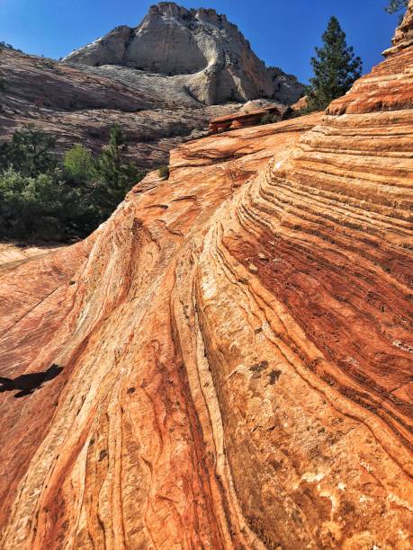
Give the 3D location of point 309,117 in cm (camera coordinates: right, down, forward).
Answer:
(561, -863, 1709)

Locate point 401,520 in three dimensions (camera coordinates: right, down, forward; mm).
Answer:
(1887, 2379, 3023)

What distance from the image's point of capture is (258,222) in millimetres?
7973

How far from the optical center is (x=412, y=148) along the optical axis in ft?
19.9

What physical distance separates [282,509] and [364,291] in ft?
11.6

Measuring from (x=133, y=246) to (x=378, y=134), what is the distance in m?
9.95

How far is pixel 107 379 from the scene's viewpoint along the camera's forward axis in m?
7.20

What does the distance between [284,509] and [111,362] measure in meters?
5.23

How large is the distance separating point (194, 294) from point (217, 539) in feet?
15.5

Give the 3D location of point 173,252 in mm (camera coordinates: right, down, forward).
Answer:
(-1136, -752, 10672)

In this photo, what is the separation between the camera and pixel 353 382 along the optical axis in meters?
4.31

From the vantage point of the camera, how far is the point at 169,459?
15.9ft

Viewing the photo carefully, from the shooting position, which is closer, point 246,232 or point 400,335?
point 400,335

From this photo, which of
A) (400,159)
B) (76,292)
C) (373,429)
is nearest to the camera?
(373,429)

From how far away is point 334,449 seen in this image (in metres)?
3.76

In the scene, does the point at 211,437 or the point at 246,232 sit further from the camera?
the point at 246,232

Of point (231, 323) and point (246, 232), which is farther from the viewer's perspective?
point (246, 232)

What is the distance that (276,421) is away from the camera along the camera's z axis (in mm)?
4367

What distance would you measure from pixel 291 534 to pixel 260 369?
2.10 metres

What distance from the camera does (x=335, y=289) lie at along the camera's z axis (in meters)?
5.64

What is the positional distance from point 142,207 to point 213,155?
552 centimetres

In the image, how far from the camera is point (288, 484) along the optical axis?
3.79 metres

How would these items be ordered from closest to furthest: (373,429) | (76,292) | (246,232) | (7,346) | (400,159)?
(373,429)
(400,159)
(246,232)
(7,346)
(76,292)
